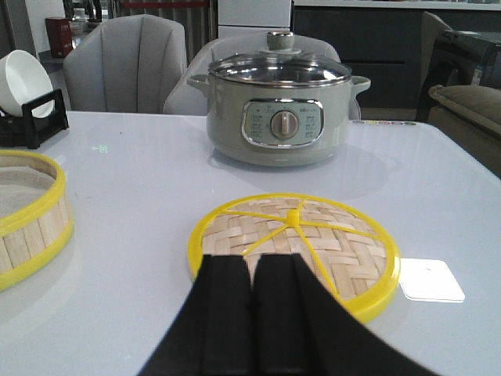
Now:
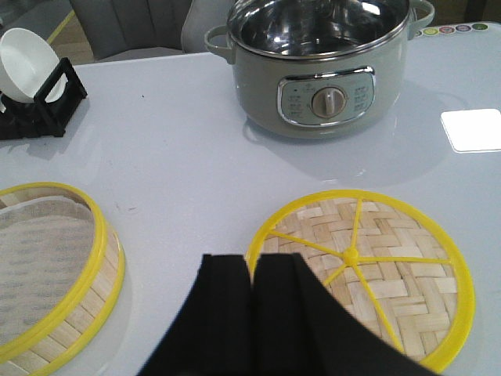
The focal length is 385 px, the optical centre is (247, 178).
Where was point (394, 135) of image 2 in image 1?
[339, 173]
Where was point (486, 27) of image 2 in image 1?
[415, 124]
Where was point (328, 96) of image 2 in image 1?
[284, 118]
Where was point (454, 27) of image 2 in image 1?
[390, 122]
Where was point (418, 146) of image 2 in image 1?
[358, 180]
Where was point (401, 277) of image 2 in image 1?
[336, 238]
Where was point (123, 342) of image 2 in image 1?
[55, 284]
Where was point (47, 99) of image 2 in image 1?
[33, 112]
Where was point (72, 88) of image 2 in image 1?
[57, 115]
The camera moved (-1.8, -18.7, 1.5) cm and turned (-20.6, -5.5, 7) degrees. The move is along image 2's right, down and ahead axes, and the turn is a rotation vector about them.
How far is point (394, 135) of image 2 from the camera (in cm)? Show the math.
In image 1: (339, 173)
Lens distortion: small
With the camera's turn undone = (339, 173) rotated by (20.6, 5.5, -7) degrees = (378, 10)
Parallax in y = 10 - 135 = -125 px
Pixels from centre = 10 - 178 = -168 px
Depth = (focal length * move down - pixels from centre * move ahead) / parallax = (385 * (-18.7) - (-168) * 1.5) / (-125) = (-7199.5 - (-252)) / (-125) = -6947.5 / (-125) = 55.6 cm
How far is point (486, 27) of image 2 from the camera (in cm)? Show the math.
In image 1: (415, 124)
Lens distortion: small
With the camera's turn undone = (415, 124) rotated by (20.6, 5.5, -7) degrees = (471, -67)
Parallax in y = -67 - 27 = -94 px
Pixels from centre = -67 - 178 = -245 px
Depth = (focal length * move down - pixels from centre * move ahead) / parallax = (385 * (-18.7) - (-245) * 1.5) / (-94) = (-7199.5 - (-367.5)) / (-94) = -6832 / (-94) = 72.7 cm
